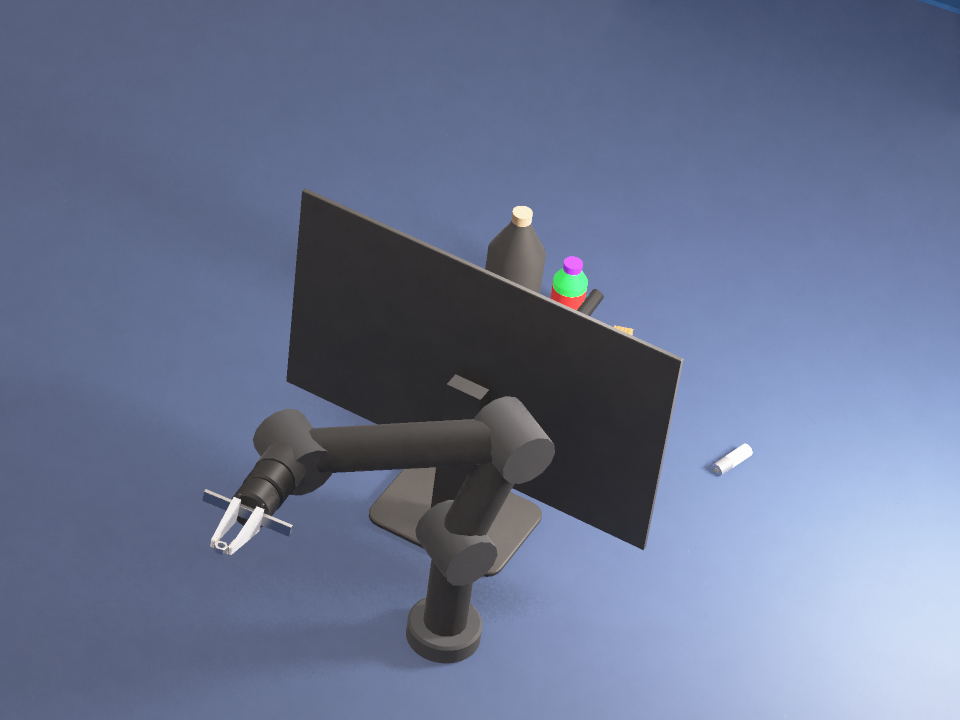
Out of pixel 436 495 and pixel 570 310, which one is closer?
pixel 570 310

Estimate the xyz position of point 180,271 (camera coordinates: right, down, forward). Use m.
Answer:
(-0.474, -0.140, 4.990)

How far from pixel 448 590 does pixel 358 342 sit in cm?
40.5

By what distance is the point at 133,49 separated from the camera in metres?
5.389

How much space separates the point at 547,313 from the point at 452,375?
0.752 feet

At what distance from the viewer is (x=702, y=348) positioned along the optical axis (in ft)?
16.348

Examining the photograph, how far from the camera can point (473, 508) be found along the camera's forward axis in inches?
168.71

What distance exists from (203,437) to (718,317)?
34.45 inches

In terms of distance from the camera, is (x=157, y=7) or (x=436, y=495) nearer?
(x=436, y=495)

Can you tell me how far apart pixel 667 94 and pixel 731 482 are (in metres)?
0.938

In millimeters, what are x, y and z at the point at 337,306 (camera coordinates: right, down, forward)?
(-204, -77, 4517)

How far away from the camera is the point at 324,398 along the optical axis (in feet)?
15.245

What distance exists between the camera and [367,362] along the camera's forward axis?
4.554 meters

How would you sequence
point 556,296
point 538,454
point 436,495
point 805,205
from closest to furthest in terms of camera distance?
point 538,454
point 436,495
point 556,296
point 805,205

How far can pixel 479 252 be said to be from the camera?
509.6 cm

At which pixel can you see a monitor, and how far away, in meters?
[467, 353], 4.438 meters

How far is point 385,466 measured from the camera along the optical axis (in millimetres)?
4265

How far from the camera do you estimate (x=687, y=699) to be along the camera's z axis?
4444 mm
